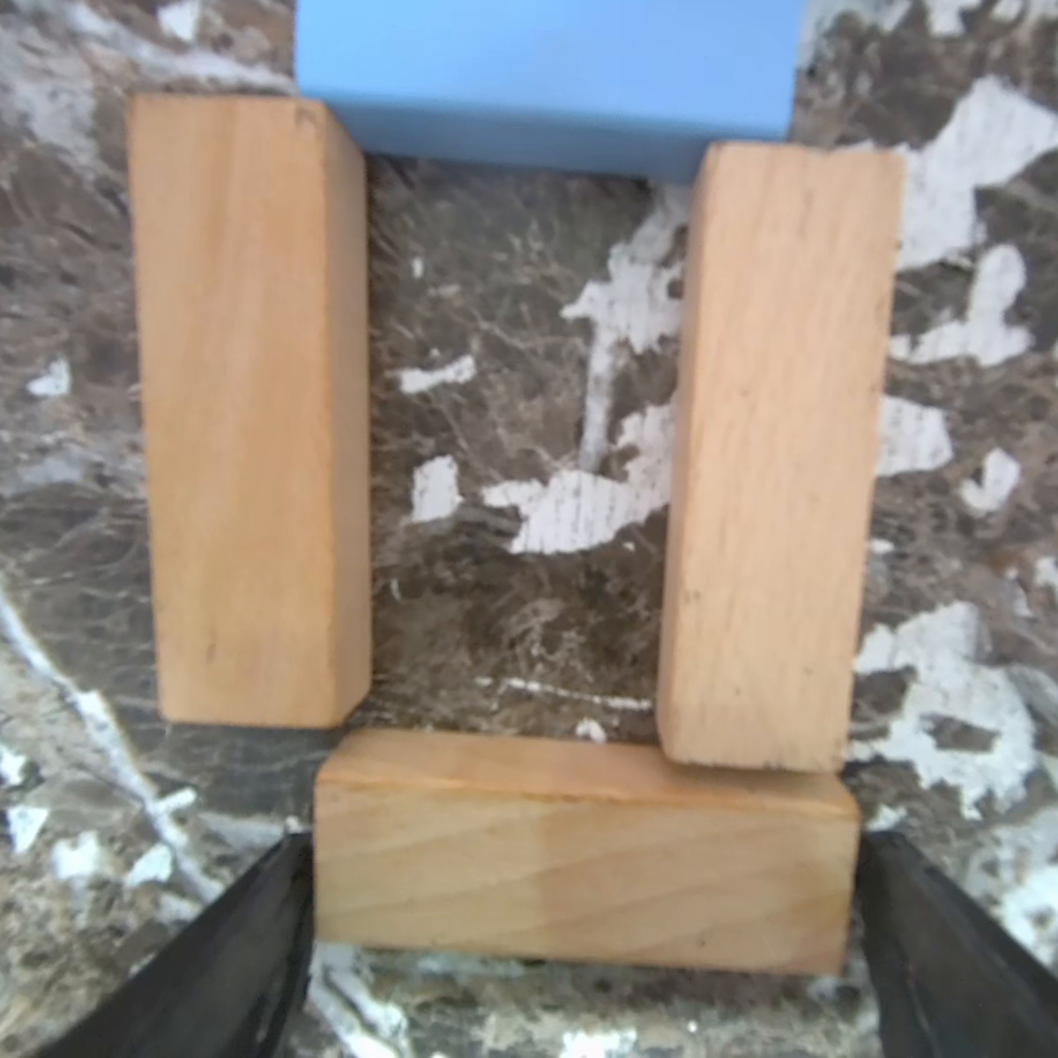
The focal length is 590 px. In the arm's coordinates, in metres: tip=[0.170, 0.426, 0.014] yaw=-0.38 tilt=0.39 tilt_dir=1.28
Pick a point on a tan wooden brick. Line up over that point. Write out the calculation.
Tan wooden brick: pixel (582, 879)
Where the gripper would land: (590, 869)
Gap right in the picture ≈ 0.000 m
Gap up in the picture ≈ 0.005 m
Picture right, in the arm's axes = (cos(yaw), sin(yaw)) = (cos(-0.38), sin(-0.38)) = (0.929, -0.371)
Picture up, in the arm's axes = (-sin(yaw), cos(yaw)) = (0.371, 0.929)
Move = gap right × picture right + gap up × picture up = 0.000 × (0.929, -0.371) + 0.005 × (0.371, 0.929) = (0.002, 0.005) m
Target = tip + move = (0.170, 0.426) + (0.002, 0.005) = (0.172, 0.431) m
Distance to move = √(0.002² + 0.005²) = 0.005 m
Lined up before the move (within 0.02 m)? 0.005 < 0.02, so yes
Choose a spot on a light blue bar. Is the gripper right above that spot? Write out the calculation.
Light blue bar: pixel (543, 73)
Where the gripper would land: (590, 869)
Gap right in the picture ≈ -0.006 m
Gap up in the picture ≈ 0.103 m
Picture right, in the arm's axes = (cos(yaw), sin(yaw)) = (cos(-0.38), sin(-0.38)) = (0.929, -0.371)
Picture up, in the arm's axes = (-sin(yaw), cos(yaw)) = (0.371, 0.929)
Move = gap right × picture right + gap up × picture up = -0.006 × (0.929, -0.371) + 0.103 × (0.371, 0.929) = (0.033, 0.098) m
Target = tip + move = (0.170, 0.426) + (0.033, 0.098) = (0.203, 0.524) m
Distance to move = √(0.033² + 0.098²) = 0.103 m
Lined up (within 0.02 m)? 0.103 ≥ 0.02, so no
